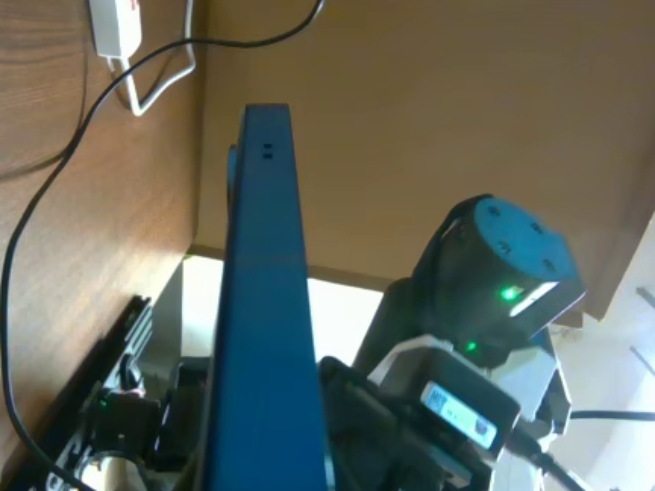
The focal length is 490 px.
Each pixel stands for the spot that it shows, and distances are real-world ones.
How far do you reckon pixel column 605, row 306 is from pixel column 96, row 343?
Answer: 863 mm
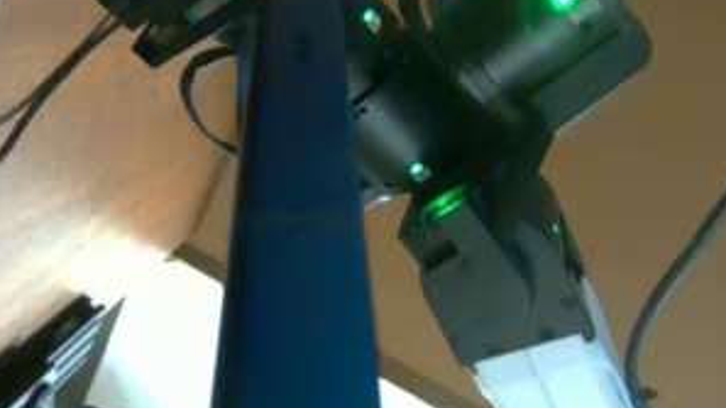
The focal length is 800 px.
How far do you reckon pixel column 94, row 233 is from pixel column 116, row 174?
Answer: 52 mm
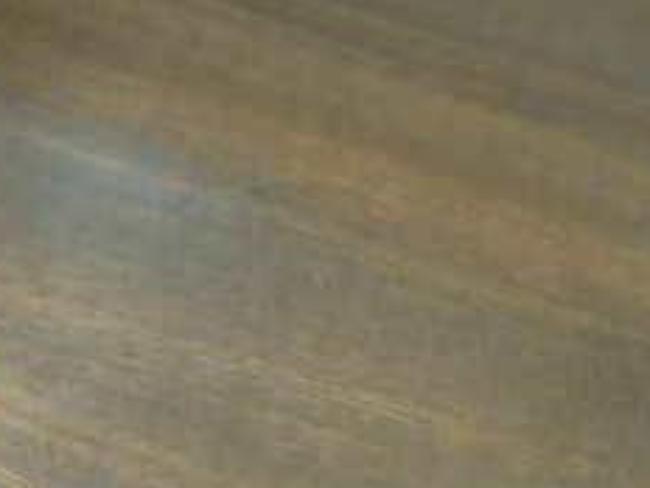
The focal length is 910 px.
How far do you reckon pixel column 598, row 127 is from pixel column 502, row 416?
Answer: 160 mm
